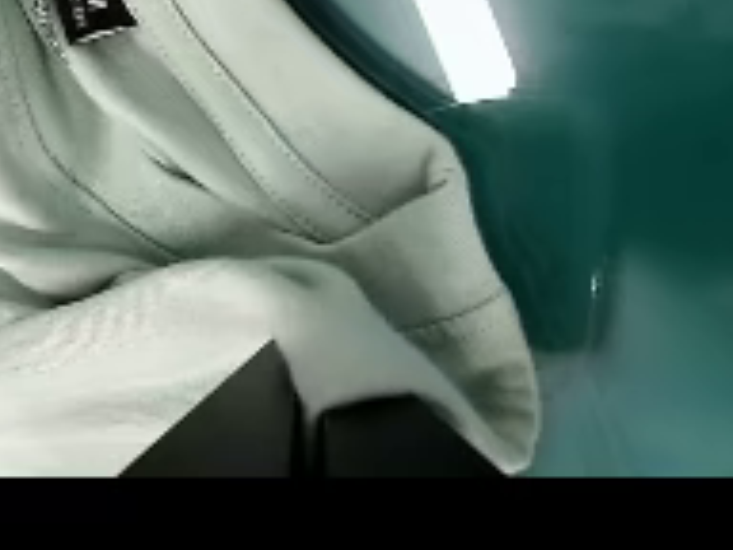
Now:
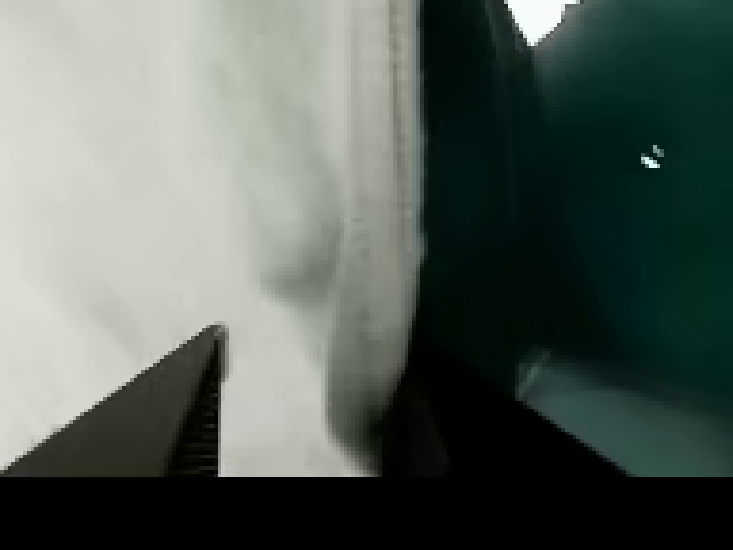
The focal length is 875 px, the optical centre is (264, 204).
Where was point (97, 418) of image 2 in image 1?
on the gripper
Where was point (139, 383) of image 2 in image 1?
on the gripper
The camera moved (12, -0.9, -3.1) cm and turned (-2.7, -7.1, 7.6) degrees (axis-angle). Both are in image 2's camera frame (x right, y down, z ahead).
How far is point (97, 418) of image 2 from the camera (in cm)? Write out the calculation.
Match in image 1: it moves with the camera, so can't triangulate
Estimated depth ≈ 14.6 cm
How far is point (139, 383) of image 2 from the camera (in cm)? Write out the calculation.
Match in image 1: it moves with the camera, so can't triangulate
Estimated depth ≈ 16.1 cm
